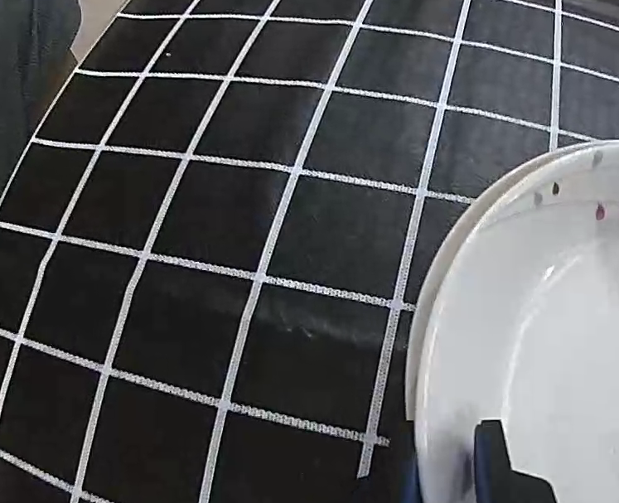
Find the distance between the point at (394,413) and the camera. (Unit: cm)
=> Roughly 15.4 cm from the viewpoint.
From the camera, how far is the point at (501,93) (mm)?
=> The depth is 207 mm.
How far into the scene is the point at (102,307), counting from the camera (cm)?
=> 18.6 cm, roughly.
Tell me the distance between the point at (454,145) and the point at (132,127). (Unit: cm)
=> That's roughly 14.6 cm.
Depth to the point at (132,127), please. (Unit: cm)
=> Depth: 22.5 cm.
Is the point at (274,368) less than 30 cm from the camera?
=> Yes.
